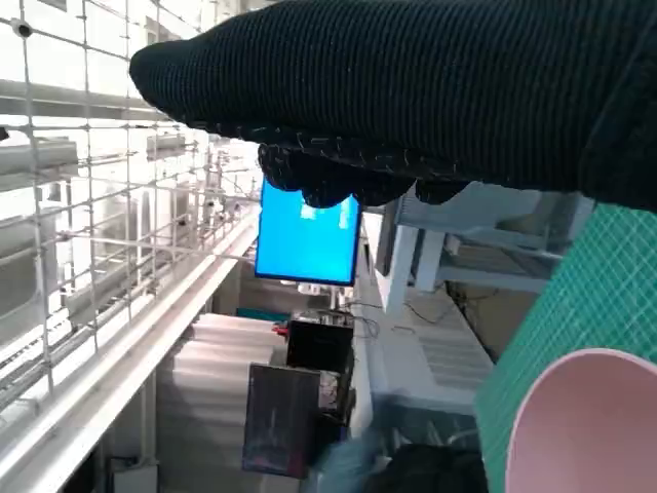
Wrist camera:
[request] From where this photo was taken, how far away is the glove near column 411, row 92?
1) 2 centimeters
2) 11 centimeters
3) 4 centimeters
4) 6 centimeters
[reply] 4) 6 centimeters
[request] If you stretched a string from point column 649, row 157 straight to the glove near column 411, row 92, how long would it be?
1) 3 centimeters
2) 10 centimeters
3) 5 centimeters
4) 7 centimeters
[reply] 1) 3 centimeters
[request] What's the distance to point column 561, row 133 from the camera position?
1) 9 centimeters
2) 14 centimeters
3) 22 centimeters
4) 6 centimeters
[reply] 4) 6 centimeters
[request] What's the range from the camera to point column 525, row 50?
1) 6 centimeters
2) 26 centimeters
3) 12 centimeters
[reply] 1) 6 centimeters
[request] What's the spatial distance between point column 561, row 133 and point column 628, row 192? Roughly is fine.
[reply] 1 centimeter.
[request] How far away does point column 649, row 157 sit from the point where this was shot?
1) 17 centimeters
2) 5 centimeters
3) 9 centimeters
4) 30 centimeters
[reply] 2) 5 centimeters
